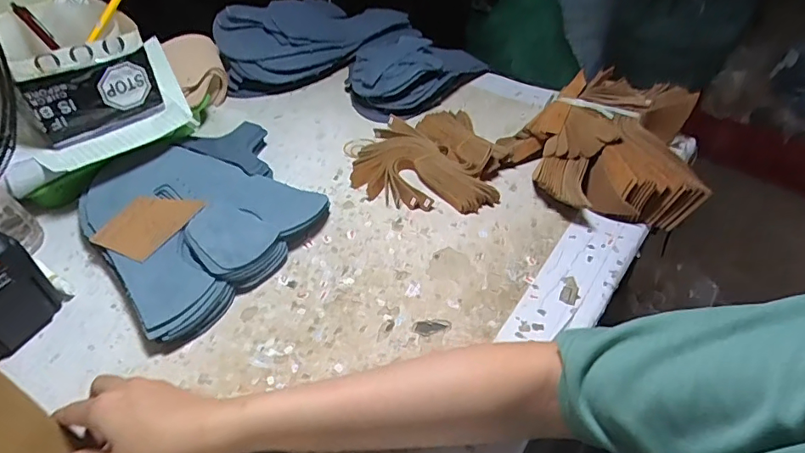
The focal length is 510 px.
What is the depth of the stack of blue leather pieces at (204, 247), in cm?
54.0
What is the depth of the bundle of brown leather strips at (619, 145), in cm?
58.5
